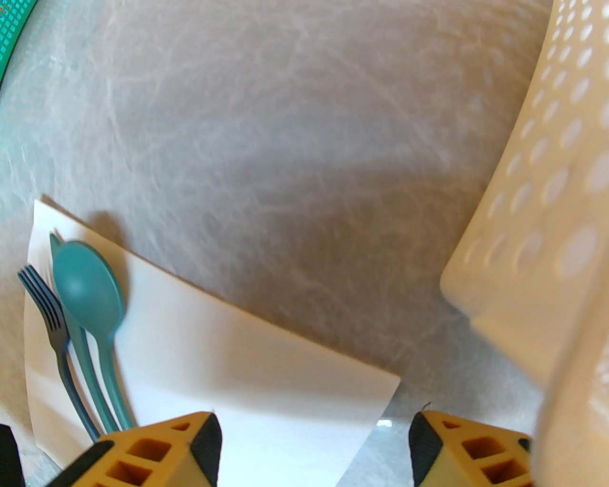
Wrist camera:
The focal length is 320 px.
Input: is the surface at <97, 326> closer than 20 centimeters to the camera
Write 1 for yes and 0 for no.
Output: 1
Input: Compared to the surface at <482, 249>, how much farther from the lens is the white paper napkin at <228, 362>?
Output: 4.0 centimeters
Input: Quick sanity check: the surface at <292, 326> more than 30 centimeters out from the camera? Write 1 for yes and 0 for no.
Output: 0
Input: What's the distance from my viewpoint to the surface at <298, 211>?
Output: 10.8 centimeters
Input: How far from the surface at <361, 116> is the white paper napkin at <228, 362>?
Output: 10.2 centimeters
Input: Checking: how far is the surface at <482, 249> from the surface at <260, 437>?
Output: 10.7 centimeters
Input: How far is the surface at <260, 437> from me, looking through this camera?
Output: 11.5 centimeters
